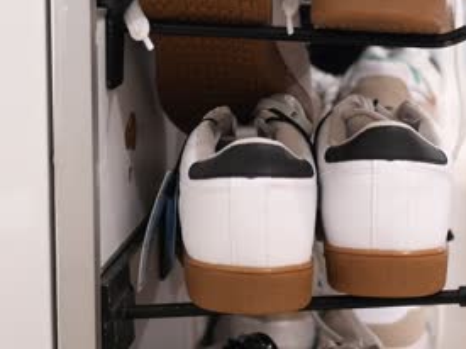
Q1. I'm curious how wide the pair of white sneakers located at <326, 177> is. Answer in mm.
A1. 172

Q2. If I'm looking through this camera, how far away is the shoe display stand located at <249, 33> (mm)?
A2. 915

